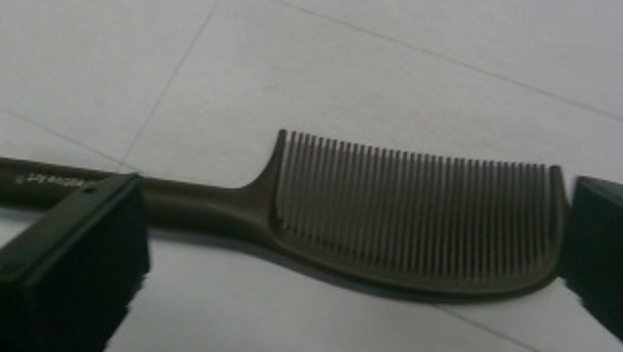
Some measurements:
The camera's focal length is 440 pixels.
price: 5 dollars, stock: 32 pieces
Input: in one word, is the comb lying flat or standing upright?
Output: flat
Input: What's the camera's distance to point (61, 239)? Tell me briefly.
Output: Along the camera's viewing axis, point (61, 239) is 6.7 cm out.
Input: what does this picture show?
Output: a dark comb with a long handle lies on a pale surface between two black gripper fingers.
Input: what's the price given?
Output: the price is 5 dollars.
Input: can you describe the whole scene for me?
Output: a dark handled comb is lying on a whitish surface crossed by thin lines. its teeth point toward the top of the picture and the handle runs off the left edge. two black gripper fingers poke into view at the left and right sides.
